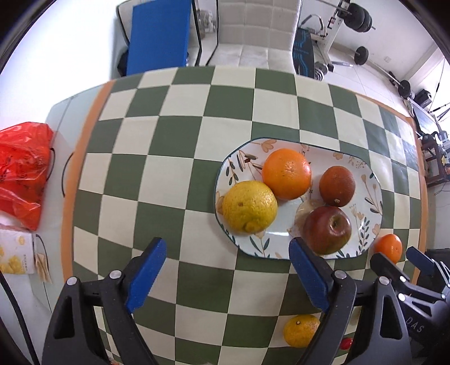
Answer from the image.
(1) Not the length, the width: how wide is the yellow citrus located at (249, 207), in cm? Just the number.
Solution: 6.0
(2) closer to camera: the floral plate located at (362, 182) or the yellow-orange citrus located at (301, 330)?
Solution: yellow-orange citrus
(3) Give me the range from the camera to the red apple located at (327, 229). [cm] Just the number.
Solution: 16.8
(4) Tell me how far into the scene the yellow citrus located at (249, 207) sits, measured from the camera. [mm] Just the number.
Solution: 167
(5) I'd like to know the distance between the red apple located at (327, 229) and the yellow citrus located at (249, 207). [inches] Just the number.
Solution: 3.8
